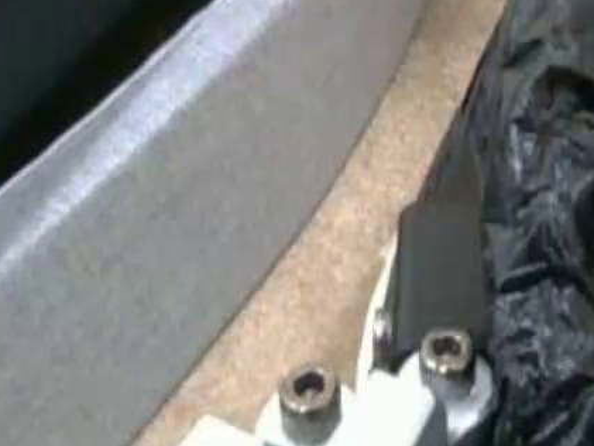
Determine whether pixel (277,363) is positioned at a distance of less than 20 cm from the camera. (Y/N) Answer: N.
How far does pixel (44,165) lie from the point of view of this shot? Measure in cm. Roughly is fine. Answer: The camera is 48 cm from pixel (44,165).
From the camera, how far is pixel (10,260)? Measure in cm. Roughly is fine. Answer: Maybe 46 cm.
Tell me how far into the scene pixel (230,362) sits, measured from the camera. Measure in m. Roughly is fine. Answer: Looks like 0.59 m.
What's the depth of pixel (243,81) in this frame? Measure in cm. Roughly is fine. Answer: Roughly 54 cm.
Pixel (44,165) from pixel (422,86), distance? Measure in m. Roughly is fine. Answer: Around 0.39 m, point to point.
